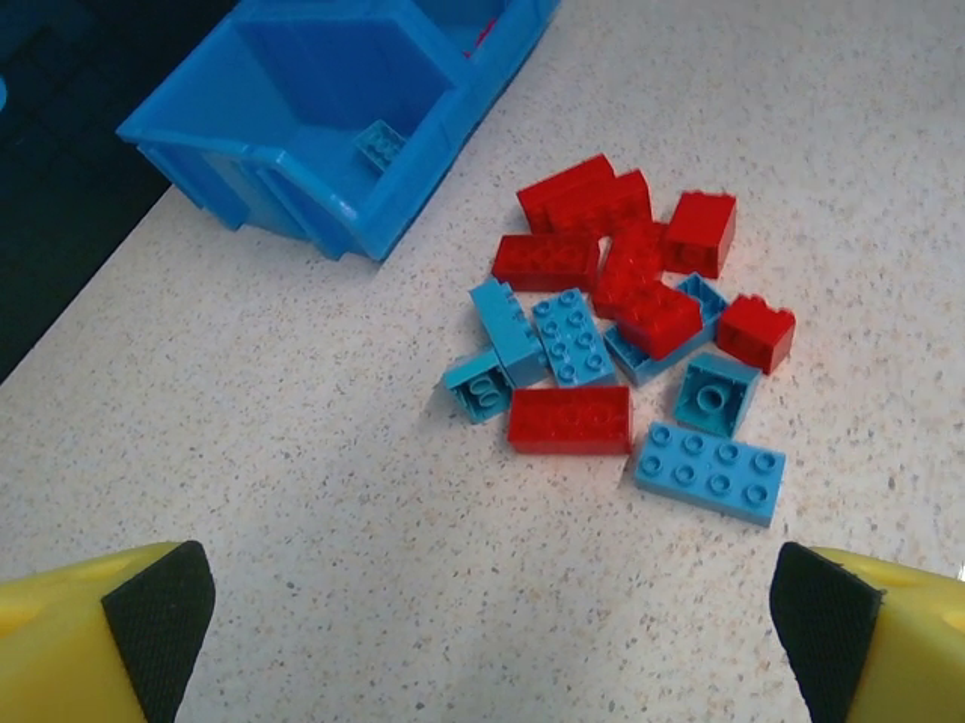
Which way in the frame, right or left, does the light blue brick at (x=718, y=387) need to be nudged to align with the gripper?
left
Hey, the gripper's getting a bit close to the red lego at (x=578, y=420) — which way should it scoot sideways to back off?
left
Could you check whether the gripper is right or left of the light blue lego at (x=712, y=473) in this image?
left
